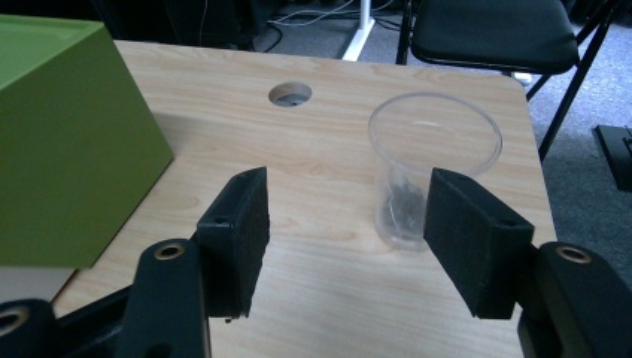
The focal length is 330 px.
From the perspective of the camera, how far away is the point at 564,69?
724 mm

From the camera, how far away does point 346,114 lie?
1.117ft

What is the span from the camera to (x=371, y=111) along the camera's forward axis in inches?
13.44

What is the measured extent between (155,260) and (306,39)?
1879 mm

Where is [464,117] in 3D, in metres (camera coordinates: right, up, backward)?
(0.091, 0.037, -0.197)

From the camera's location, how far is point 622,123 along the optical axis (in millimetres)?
1189

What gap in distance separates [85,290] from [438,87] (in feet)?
1.234

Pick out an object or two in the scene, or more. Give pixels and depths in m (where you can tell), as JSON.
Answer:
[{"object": "clear plastic cup", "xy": [403, 203]}, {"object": "black folding chair", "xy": [492, 35], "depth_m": 0.781}, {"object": "green box lid", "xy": [67, 140], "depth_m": 0.205}]

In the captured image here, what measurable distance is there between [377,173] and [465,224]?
116mm

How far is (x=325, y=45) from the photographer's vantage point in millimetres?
1715

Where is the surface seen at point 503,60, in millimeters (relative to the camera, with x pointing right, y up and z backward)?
(431, 271, -739)

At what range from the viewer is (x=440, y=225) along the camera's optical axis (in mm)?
93

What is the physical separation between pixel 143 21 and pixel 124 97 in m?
1.523

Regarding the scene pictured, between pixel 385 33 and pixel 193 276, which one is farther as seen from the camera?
pixel 385 33

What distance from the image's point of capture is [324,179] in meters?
0.283

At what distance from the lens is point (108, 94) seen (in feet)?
0.746

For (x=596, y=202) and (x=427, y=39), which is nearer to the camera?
(x=427, y=39)

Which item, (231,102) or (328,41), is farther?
(328,41)
